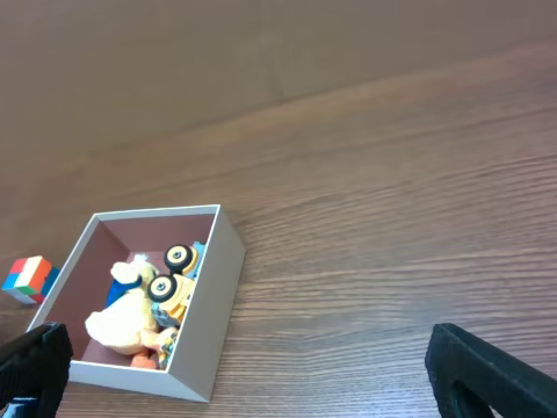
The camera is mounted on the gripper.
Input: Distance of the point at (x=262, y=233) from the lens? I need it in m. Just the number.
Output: 0.506
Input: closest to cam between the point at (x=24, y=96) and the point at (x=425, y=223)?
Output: point at (x=425, y=223)
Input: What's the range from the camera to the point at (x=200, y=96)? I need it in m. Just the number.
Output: 0.685
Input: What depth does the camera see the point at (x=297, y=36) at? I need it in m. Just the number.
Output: 0.606
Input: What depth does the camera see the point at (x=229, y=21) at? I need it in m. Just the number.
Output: 0.587
